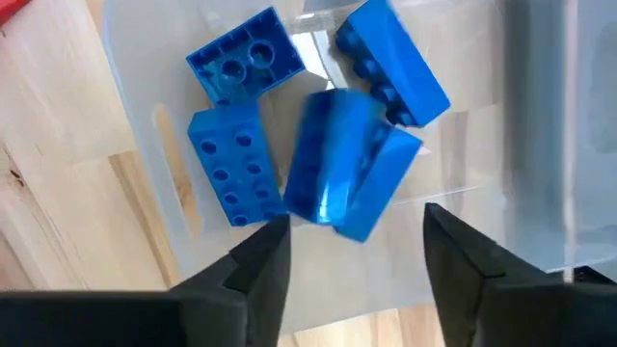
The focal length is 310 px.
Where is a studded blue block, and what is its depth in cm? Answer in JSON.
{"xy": [226, 130], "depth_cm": 13.5}
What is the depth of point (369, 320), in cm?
22.8
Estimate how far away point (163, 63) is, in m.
0.17
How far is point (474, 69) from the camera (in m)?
0.19
